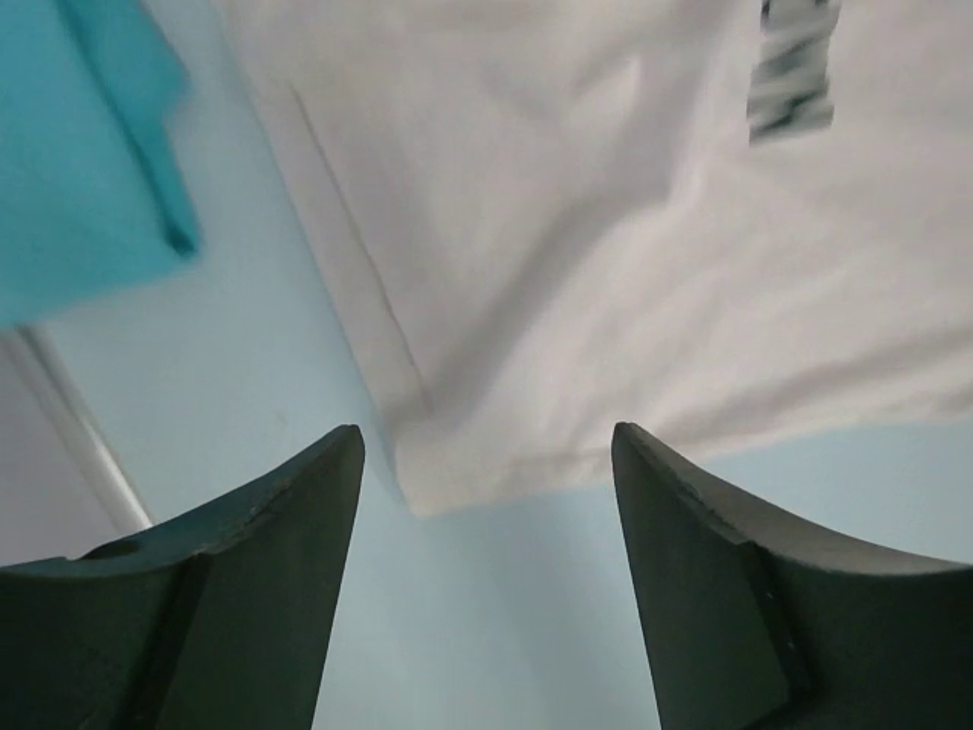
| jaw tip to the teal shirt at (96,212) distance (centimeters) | 21.8 |
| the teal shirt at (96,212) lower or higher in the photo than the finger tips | higher |
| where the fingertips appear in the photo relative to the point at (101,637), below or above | above |
